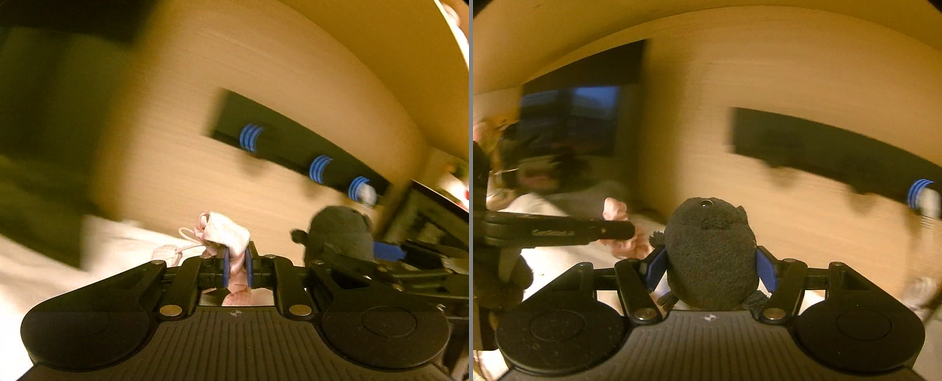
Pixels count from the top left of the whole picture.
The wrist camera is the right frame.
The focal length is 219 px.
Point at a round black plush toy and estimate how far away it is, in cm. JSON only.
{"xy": [710, 255], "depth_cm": 10.8}
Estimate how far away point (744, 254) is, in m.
0.109
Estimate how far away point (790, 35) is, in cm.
26.3
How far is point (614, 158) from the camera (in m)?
0.400
